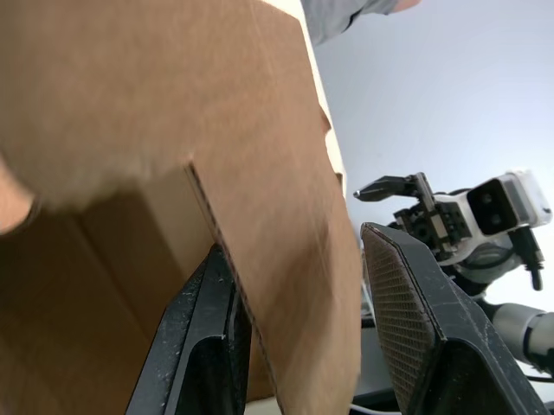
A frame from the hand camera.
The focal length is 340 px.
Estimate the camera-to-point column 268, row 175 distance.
about 7.0 cm
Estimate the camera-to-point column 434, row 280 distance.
about 6.7 cm
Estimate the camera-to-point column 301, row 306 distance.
about 7.7 cm
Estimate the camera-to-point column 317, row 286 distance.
about 8.6 cm
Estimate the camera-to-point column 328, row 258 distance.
about 9.5 cm
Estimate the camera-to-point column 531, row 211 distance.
about 23.7 cm
